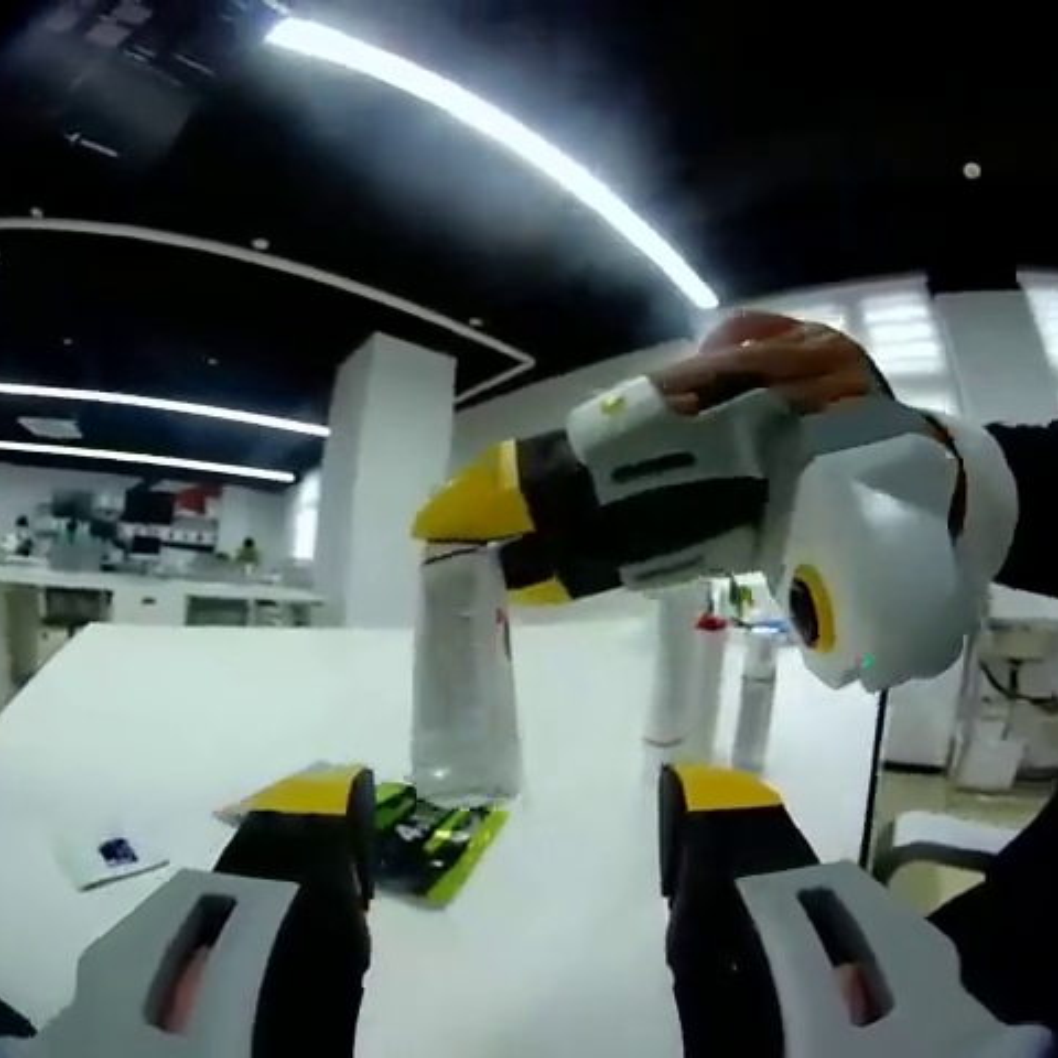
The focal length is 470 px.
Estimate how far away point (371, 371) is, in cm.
287.8
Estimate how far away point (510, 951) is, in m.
0.145
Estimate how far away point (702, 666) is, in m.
0.348
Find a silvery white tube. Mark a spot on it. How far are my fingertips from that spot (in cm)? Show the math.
Where the fingertips would meet: at (499, 737), depth: about 12.4 cm
Silvery white tube: at (466, 750), depth: about 12.5 cm
Ahead = object depth - fingertip depth = 12.5 - 12.4 = 0.1 cm
Right of the fingertips: about -1.0 cm
Down from the fingertips: about 0.4 cm
Total distance = sqrt(ahead^2 + right^2 + down^2) = sqrt(0.1^2 + (-1.0)^2 + 0.4^2) = 1.1 cm
